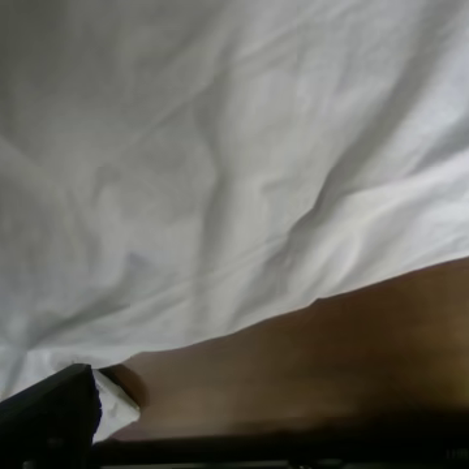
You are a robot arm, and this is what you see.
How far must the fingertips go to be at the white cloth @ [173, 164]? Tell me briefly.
About 224 mm straight-line.
